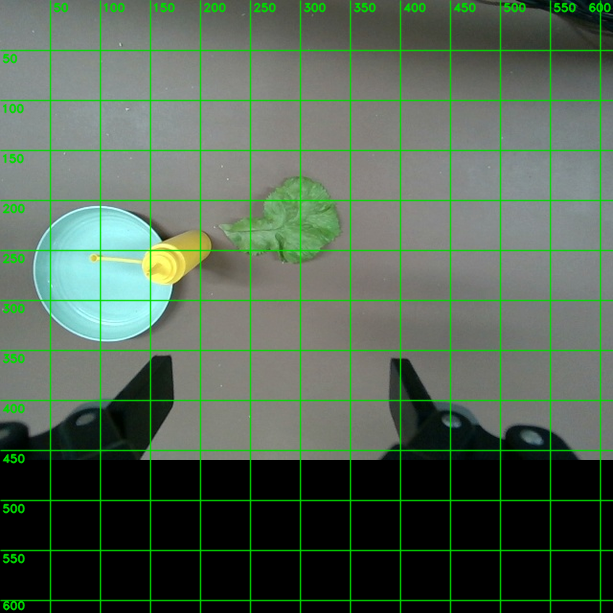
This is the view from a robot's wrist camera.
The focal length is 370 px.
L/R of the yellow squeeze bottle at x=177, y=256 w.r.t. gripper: left
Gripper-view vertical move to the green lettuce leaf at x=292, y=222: up
